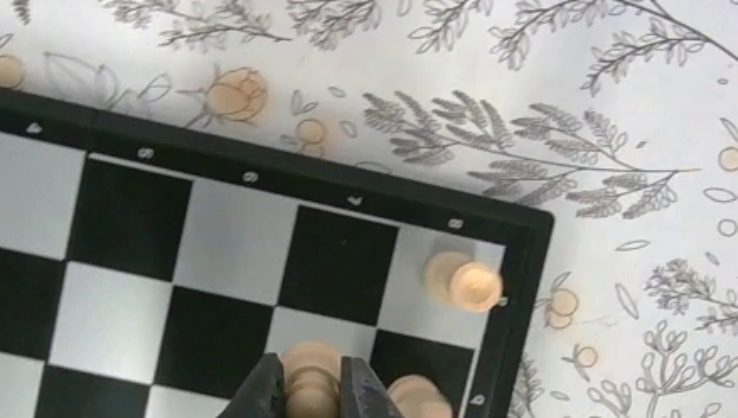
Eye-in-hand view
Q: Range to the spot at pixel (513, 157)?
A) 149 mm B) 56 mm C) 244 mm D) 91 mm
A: C
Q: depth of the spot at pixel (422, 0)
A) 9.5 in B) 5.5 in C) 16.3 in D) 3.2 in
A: A
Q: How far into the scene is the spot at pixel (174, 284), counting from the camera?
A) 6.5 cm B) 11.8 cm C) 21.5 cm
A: C
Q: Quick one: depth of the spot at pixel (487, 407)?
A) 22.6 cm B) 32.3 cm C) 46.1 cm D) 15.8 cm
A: A
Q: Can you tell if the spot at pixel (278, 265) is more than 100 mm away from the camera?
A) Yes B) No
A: A
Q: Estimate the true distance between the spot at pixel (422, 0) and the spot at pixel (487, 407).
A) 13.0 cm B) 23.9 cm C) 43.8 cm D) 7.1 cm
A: A
